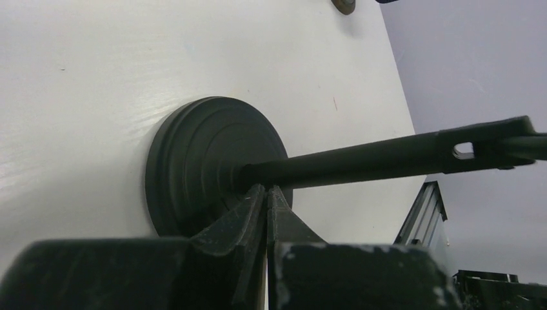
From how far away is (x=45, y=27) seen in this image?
128 millimetres

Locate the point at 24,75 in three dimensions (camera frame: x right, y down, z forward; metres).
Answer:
(-0.109, -0.036, 0.120)

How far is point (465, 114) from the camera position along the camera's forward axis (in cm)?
54.8

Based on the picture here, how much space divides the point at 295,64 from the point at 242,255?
24.5cm

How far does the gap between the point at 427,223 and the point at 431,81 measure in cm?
28.4

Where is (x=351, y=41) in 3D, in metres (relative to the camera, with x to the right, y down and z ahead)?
(0.106, -0.167, 0.397)

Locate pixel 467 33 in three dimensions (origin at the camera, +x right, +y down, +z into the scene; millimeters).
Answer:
(348, -227, 507)

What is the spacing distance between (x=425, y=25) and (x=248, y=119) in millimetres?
517

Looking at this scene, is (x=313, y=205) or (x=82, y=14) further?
(x=313, y=205)

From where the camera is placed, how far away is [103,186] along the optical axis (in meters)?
0.135

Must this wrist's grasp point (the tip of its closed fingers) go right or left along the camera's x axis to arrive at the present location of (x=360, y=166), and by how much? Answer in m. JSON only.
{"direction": "right", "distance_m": 0.042}

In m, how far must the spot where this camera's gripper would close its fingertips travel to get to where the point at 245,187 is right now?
0.028

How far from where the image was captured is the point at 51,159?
0.400ft

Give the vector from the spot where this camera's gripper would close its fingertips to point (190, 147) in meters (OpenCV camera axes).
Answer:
(-0.044, -0.022, 0.008)

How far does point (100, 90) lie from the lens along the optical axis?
0.463 feet

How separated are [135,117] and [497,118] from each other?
2.022 feet

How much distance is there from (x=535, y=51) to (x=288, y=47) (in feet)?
1.533

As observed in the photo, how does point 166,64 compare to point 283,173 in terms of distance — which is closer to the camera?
point 283,173

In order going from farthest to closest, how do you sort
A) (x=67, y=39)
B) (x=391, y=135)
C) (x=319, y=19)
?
(x=391, y=135), (x=319, y=19), (x=67, y=39)

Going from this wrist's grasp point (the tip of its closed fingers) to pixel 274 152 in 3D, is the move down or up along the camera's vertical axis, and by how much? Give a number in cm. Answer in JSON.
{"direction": "up", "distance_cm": 2.1}

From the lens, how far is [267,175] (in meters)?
0.159

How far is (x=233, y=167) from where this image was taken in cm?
17.6

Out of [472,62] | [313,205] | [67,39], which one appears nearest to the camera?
[67,39]

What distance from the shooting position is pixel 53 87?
0.127 meters

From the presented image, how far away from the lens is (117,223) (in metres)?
0.137

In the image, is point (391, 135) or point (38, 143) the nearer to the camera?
point (38, 143)

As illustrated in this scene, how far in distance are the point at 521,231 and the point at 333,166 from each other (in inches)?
25.34
